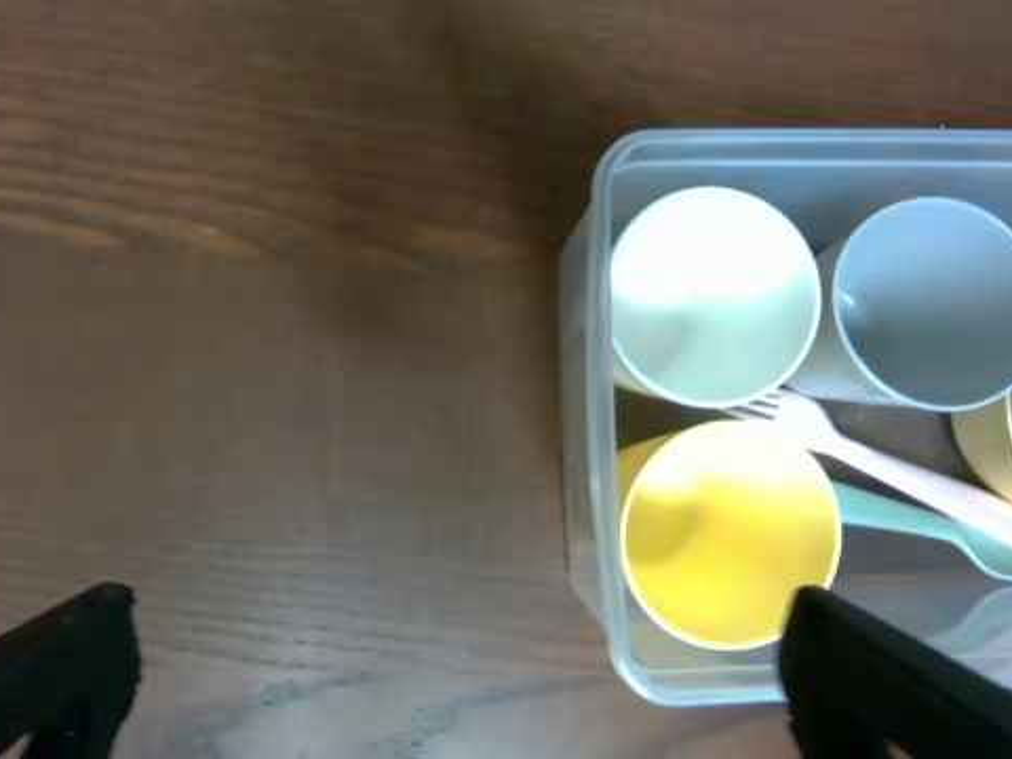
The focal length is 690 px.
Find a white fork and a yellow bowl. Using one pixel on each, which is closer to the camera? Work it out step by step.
White fork: at (958, 498), depth ≈ 31.6 cm
Yellow bowl: at (732, 526), depth ≈ 25.9 cm
Comparison: 25.9 < 31.6
Closer: yellow bowl
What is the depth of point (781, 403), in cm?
31.3
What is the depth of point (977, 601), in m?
0.328
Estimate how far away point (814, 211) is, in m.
0.266
